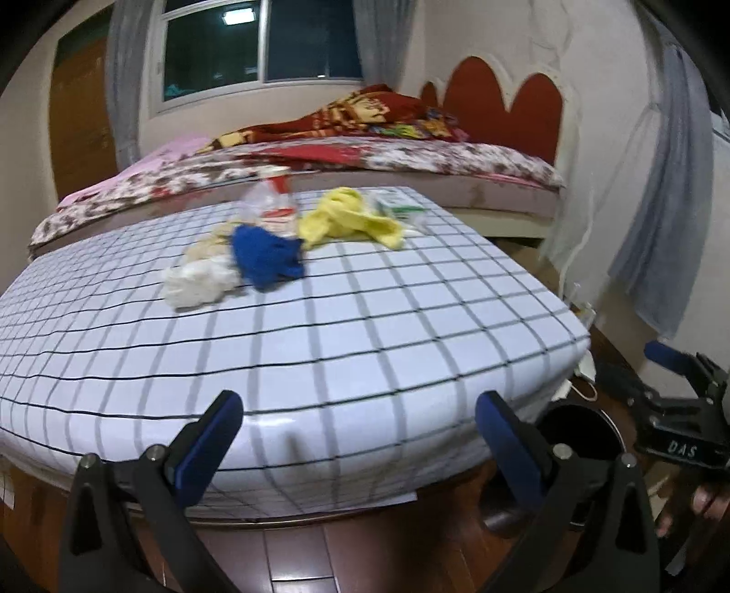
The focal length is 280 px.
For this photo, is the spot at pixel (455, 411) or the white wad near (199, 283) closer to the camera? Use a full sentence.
Checking the spot at pixel (455, 411) against the white wad near (199, 283), the one with less depth is the spot at pixel (455, 411).
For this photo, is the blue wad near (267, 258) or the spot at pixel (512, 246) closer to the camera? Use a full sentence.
Checking the blue wad near (267, 258) against the spot at pixel (512, 246), the one with less depth is the blue wad near (267, 258).
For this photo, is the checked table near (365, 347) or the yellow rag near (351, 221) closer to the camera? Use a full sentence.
Checking the checked table near (365, 347) against the yellow rag near (351, 221), the one with less depth is the checked table.
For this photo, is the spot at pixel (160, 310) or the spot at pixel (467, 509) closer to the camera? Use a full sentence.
Checking the spot at pixel (160, 310) against the spot at pixel (467, 509), the one with less depth is the spot at pixel (160, 310).
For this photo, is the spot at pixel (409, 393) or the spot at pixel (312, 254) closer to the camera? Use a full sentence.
Checking the spot at pixel (409, 393) against the spot at pixel (312, 254), the one with less depth is the spot at pixel (409, 393).
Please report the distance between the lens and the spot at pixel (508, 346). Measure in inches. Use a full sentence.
The spot at pixel (508, 346) is at a depth of 7.9 inches.
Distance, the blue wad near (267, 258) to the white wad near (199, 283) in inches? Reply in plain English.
Straight-line distance, the blue wad near (267, 258) to the white wad near (199, 283): 2.7 inches.
